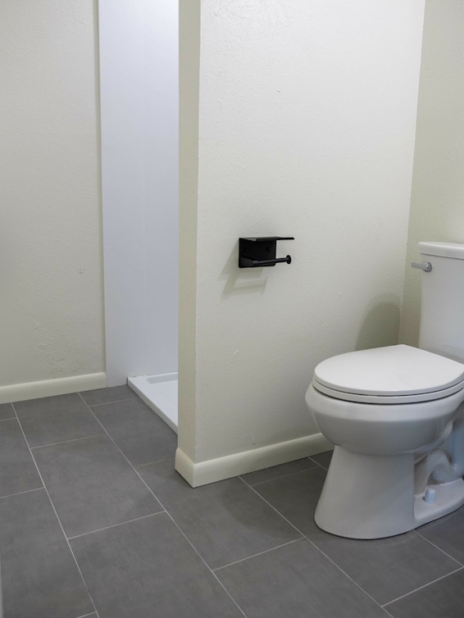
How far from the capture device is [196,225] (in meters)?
1.70

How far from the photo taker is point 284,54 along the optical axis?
5.64 ft

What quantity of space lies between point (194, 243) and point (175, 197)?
3.39 feet

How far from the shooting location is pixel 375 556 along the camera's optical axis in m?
1.56

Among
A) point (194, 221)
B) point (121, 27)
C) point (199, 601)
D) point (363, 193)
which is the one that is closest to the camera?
point (199, 601)

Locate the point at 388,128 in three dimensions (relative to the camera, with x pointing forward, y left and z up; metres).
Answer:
(2.01, -0.56, 0.65)

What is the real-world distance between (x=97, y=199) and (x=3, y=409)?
1.02 meters

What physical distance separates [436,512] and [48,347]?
175 cm

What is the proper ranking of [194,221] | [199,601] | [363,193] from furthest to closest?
[363,193] → [194,221] → [199,601]

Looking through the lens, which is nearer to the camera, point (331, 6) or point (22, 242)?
point (331, 6)

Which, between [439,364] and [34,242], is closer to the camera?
[439,364]

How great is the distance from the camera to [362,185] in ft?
6.55

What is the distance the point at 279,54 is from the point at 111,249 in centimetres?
124

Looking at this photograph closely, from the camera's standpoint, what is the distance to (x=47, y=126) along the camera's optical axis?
2.37 metres

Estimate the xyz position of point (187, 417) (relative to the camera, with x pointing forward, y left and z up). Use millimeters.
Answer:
(1871, 149, -361)

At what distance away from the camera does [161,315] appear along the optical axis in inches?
109

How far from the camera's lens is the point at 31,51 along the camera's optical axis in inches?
89.6

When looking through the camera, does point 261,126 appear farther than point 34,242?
No

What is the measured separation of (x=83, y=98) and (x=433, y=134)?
4.80ft

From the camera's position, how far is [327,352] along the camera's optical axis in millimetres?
2060

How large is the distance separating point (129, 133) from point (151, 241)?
0.51 meters

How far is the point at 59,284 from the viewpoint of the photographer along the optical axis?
2.53m

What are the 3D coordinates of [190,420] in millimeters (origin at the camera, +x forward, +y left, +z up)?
(1852, 137, -368)
